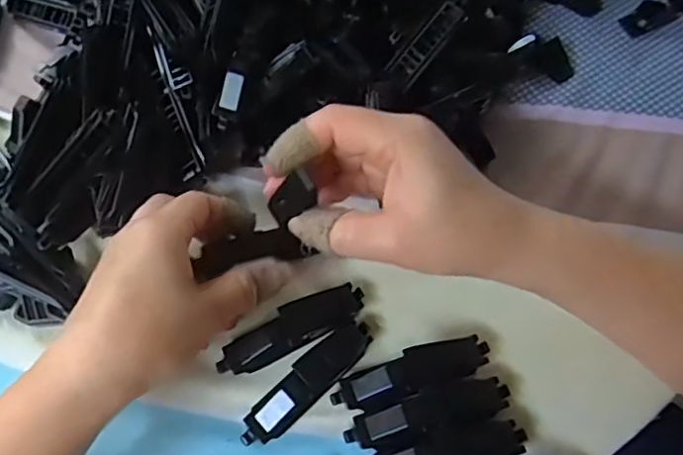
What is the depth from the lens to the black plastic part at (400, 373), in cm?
31.0
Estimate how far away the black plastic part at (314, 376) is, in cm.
30.8
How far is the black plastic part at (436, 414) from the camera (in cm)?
30.1
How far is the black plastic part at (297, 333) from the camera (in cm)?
32.1
